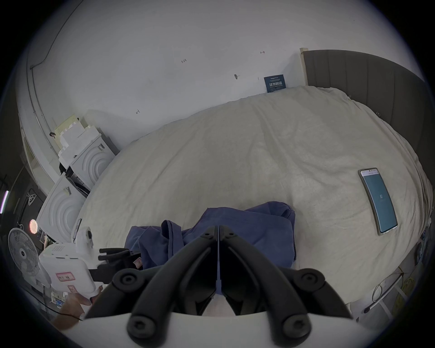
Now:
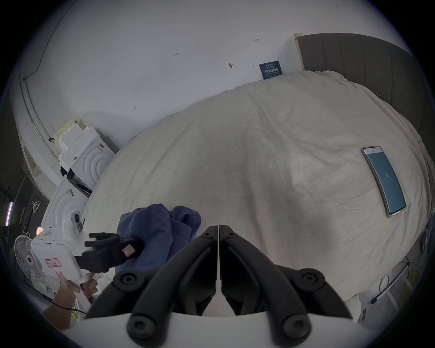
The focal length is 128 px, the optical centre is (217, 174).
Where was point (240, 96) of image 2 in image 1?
[244, 109]
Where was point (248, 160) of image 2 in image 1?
[252, 179]
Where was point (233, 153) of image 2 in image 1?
[238, 170]
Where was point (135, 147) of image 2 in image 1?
[137, 151]
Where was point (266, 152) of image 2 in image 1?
[270, 171]
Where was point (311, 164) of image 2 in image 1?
[311, 185]
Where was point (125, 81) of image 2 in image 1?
[130, 83]
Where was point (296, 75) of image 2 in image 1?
[299, 90]
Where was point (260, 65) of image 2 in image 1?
[265, 78]
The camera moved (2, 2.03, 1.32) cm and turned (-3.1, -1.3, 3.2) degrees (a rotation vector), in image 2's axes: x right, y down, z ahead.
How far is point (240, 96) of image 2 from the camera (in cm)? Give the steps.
Match in image 1: (244, 109)
Lens distortion: too large to triangulate
Depth by eye ≈ 59.7 cm
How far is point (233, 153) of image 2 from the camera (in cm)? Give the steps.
Match in image 1: (238, 170)
Lens distortion: small
Without the rotation = (238, 170) rotated by (3.1, 1.3, -3.2) degrees = (241, 162)
Shift in y = 162 − 153 = 9 px, too small to triangulate
Depth by eye ≈ 31.7 cm
